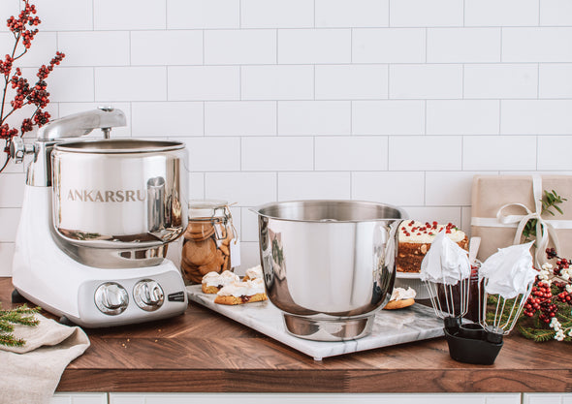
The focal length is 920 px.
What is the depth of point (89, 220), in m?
1.49
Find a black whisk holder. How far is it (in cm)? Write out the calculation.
Position in the image: (472, 343)
Endpoints: (445, 336), (499, 350)
Size in pixels = √((499 − 445)² + (350 − 336)²) = 56 px
True size ≈ 8.3 cm
Distance from the camera = focal length × true size / size in pixels = 920 × 8.3 / 56 = 136.4 cm
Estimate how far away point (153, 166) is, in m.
1.50
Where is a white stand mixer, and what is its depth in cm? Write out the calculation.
Position in the image: (71, 273)
Endpoints: (18, 139), (125, 324)
Size in pixels = √((125 − 18)² + (324 − 139)²) = 214 px
True size ≈ 36.1 cm
Distance from the camera = focal length × true size / size in pixels = 920 × 36.1 / 214 = 155.2 cm
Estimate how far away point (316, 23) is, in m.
1.89
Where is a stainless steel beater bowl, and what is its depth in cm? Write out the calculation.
Position in the image: (328, 264)
Endpoints: (320, 201), (339, 340)
Size in pixels = √((339 − 320)² + (340 − 201)²) = 140 px
True size ≈ 21.3 cm
Distance from the camera = focal length × true size / size in pixels = 920 × 21.3 / 140 = 140.0 cm
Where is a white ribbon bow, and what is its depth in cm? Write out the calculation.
Position in the image: (529, 215)
Endpoints: (532, 176), (545, 262)
Size in pixels = √((545 − 532)² + (262 − 176)²) = 87 px
True size ≈ 17.1 cm
Distance from the camera = focal length × true size / size in pixels = 920 × 17.1 / 87 = 180.8 cm
